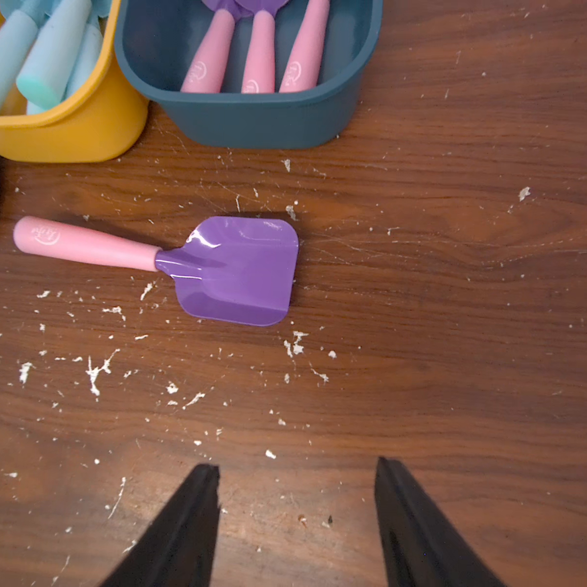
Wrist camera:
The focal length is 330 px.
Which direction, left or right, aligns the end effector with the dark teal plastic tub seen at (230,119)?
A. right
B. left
B
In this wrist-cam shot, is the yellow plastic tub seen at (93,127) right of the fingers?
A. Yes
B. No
B
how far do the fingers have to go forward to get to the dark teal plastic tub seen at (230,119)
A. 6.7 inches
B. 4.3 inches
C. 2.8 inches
A
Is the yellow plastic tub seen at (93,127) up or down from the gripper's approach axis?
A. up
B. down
A
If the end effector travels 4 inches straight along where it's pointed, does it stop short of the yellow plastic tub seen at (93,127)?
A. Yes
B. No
A
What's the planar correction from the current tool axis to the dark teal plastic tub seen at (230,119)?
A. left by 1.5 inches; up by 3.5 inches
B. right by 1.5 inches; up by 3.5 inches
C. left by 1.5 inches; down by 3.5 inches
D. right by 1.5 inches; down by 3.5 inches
A
